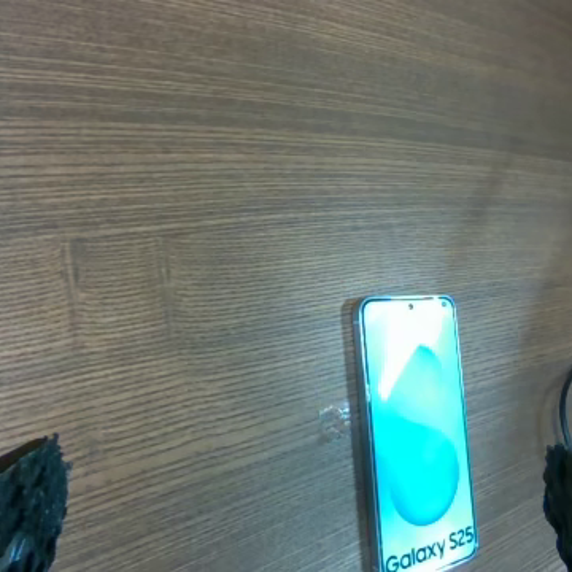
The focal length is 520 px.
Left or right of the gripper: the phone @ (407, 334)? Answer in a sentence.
The lateral correction needed for the phone @ (407, 334) is to the right.
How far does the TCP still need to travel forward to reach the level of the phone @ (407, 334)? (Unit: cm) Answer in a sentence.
Measured along the approach axis, the fingertips are short of the phone @ (407, 334) by 17 cm.
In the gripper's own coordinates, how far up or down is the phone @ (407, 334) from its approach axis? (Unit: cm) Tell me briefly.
The gripper should go 7 cm down.
